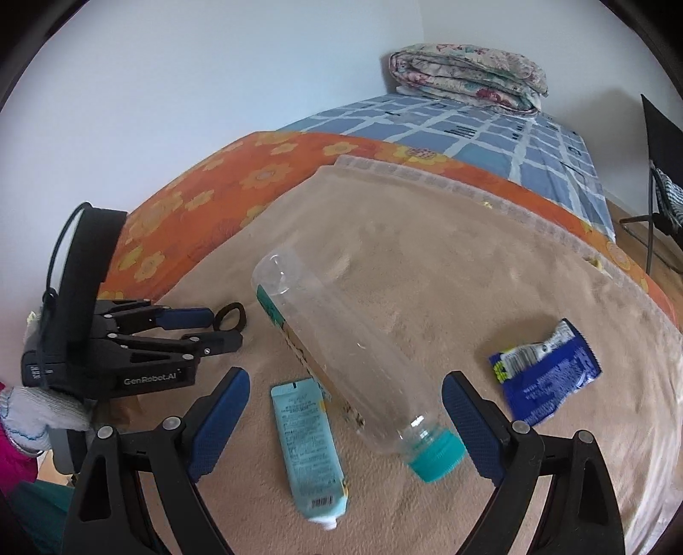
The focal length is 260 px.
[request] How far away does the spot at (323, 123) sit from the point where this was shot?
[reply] 27.7 in
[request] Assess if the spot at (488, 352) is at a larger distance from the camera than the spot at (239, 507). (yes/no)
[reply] Yes
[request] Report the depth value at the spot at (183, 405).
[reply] 7.1 in
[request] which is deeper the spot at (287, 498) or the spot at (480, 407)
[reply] The spot at (287, 498)
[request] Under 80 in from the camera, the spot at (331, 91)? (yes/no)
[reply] Yes
